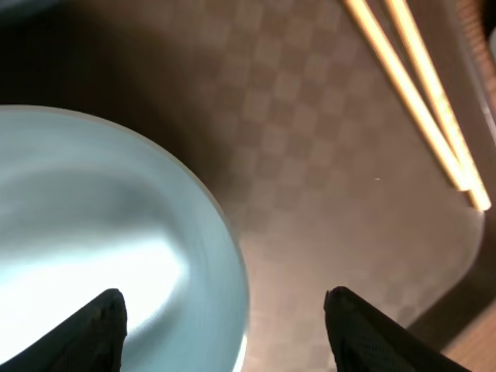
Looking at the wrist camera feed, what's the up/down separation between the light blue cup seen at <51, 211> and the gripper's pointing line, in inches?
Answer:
0.3 inches up.
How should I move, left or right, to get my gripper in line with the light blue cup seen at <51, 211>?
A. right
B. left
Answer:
B
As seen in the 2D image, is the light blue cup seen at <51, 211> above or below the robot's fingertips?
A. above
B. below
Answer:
A
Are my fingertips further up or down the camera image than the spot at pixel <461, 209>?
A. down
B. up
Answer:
A
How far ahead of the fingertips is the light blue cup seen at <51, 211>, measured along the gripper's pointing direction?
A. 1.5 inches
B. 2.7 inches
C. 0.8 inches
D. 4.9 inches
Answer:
A
